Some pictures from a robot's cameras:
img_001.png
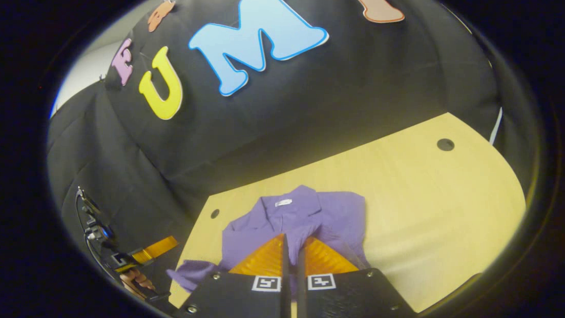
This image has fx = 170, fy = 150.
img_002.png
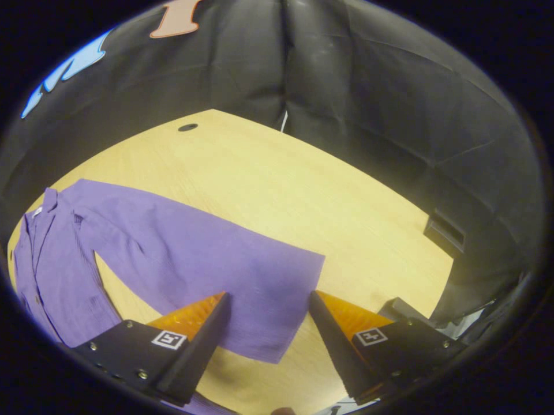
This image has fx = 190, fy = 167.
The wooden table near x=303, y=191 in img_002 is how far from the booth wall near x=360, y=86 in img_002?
16.7 in
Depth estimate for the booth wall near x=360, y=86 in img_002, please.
14.6 in
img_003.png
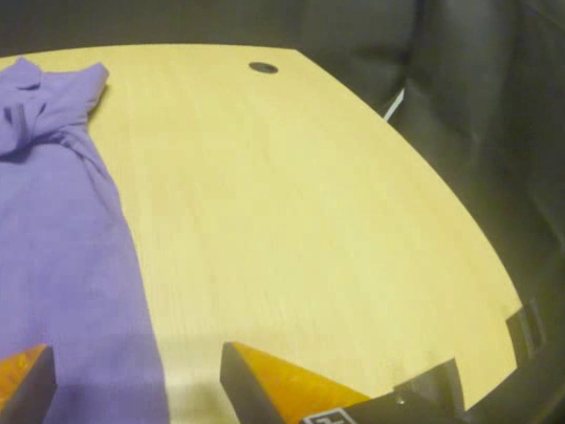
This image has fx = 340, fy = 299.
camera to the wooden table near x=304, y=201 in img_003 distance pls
13.2 in
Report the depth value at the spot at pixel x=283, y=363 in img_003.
5.3 in
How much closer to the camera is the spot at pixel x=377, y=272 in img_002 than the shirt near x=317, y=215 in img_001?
7.6 in
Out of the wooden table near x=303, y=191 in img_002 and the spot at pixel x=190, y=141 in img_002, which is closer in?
the wooden table near x=303, y=191 in img_002
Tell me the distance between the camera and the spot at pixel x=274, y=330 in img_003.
9.1 in
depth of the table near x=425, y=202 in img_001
9.3 in
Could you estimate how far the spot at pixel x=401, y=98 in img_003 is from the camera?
30.0 in
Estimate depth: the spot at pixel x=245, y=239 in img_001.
15.8 in
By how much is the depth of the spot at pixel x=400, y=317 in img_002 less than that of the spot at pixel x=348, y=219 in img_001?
7.0 in
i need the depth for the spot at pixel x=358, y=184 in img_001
15.1 in
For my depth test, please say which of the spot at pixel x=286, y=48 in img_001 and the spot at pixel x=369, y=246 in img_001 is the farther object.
the spot at pixel x=286, y=48 in img_001
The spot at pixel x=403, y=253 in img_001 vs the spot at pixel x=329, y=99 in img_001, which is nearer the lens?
the spot at pixel x=403, y=253 in img_001
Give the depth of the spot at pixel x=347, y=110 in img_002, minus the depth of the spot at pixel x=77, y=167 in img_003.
7.0 in
